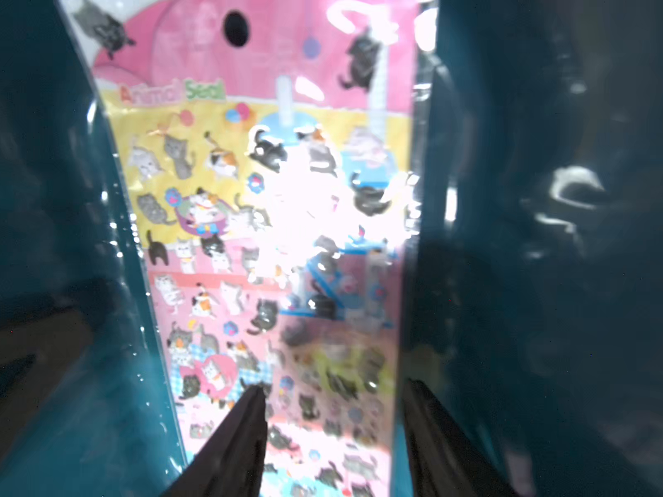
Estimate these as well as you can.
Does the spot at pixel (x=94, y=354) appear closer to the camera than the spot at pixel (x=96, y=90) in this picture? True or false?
False
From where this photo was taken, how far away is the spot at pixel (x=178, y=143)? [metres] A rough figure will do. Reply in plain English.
Somewhere near 0.09 meters.
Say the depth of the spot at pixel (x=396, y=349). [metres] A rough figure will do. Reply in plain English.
Looks like 0.11 meters.
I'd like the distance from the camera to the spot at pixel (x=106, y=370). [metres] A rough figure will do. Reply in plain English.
I'd say 0.12 meters.
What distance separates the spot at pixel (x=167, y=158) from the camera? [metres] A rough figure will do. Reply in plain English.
0.09 meters, roughly.
